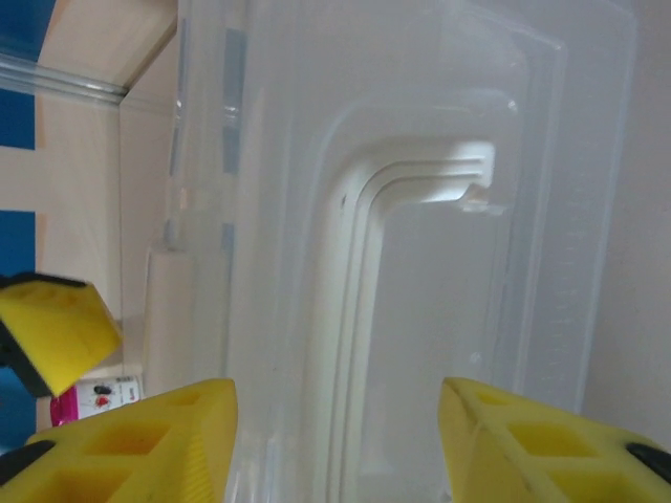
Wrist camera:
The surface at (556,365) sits 19.1 cm from the camera.
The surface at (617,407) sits 17.3 cm from the camera.
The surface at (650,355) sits 16.4 cm from the camera.
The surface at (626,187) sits 17.1 cm from the camera.
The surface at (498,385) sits 21.2 cm from the camera.
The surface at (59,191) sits 73.8 cm from the camera.
